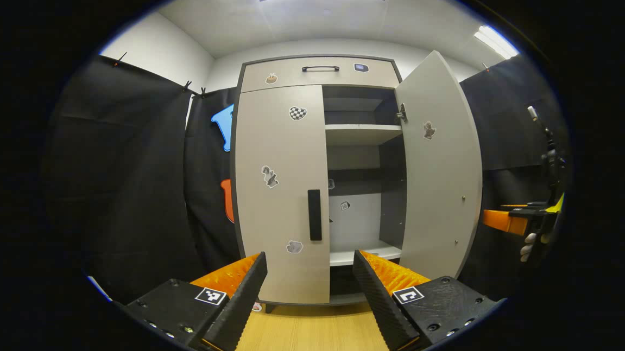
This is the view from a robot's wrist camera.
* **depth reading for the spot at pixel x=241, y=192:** 42.8 cm
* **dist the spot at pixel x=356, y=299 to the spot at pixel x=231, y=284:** 64.3 cm
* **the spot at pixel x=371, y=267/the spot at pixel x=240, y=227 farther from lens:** The spot at pixel x=240, y=227
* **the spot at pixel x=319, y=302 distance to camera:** 43.8 cm
